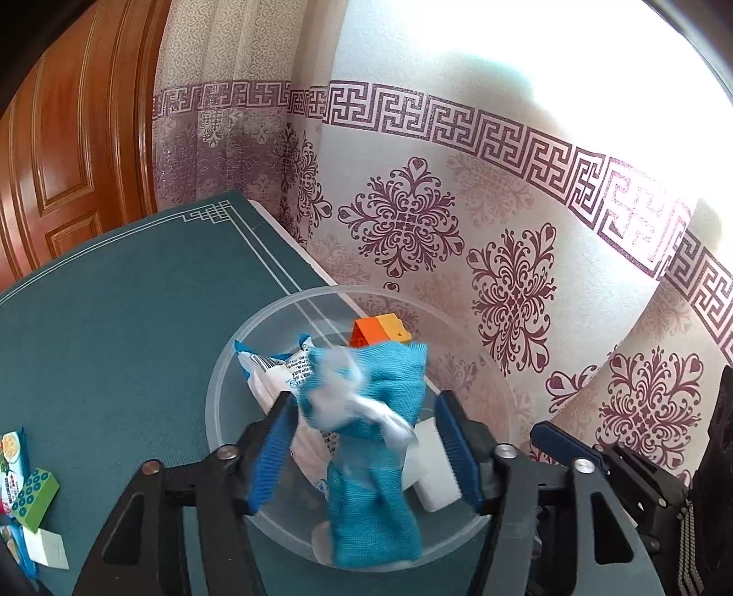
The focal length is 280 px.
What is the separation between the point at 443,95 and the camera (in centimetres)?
19.8

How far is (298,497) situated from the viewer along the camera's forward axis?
6.00 inches

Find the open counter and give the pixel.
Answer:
(115, 330)

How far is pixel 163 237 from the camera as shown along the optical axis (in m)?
0.310

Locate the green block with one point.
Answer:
(35, 498)

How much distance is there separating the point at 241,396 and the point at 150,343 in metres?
0.123

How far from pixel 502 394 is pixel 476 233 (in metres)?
0.153

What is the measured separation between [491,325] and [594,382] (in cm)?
13.2

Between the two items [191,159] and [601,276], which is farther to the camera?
[191,159]

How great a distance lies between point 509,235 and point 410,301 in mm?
112

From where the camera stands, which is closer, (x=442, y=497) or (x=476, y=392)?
(x=442, y=497)

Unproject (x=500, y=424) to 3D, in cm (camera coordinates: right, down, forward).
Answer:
(10.3, 8.0, 19.4)

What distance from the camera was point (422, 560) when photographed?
11.3 centimetres

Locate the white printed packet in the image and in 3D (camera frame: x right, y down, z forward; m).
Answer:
(270, 376), at (-0.061, 0.034, 0.165)

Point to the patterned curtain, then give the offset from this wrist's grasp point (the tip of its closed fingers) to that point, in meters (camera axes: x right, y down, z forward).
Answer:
[504, 257], offset (0.124, -0.094, 0.101)

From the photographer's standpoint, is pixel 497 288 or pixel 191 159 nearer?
pixel 497 288

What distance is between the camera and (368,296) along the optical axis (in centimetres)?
26.2

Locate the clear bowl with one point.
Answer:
(220, 390)

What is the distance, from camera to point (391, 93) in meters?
0.195

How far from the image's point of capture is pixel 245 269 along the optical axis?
0.297m

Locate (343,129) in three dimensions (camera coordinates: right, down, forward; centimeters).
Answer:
(-2.5, -18.5, 22.5)

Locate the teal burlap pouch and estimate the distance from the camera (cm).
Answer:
[374, 482], 10.3 cm

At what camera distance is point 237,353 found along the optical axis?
7.04 inches
